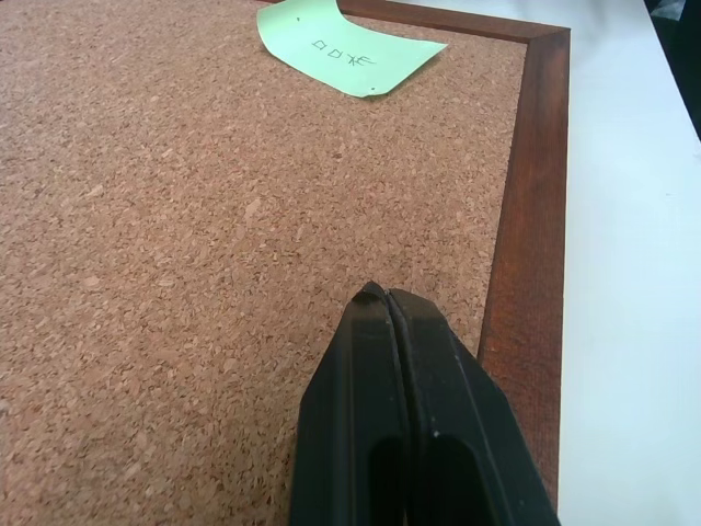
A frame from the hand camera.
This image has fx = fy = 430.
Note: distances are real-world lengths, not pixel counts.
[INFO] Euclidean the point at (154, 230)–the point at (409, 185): 7.6 cm
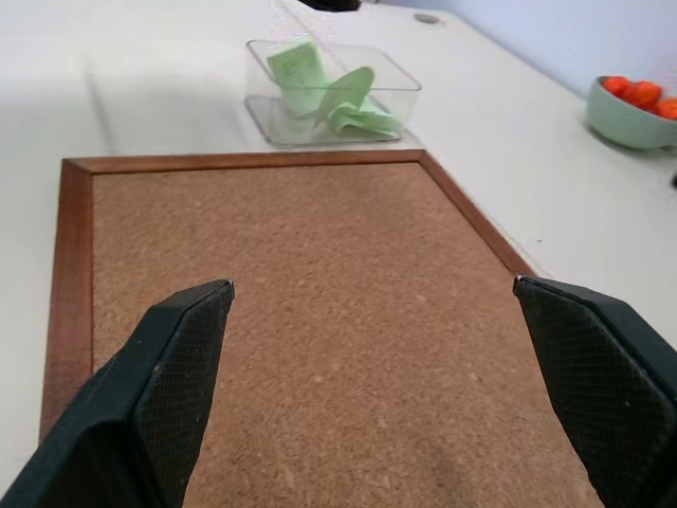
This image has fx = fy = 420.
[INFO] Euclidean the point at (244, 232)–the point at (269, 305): 5.9 cm
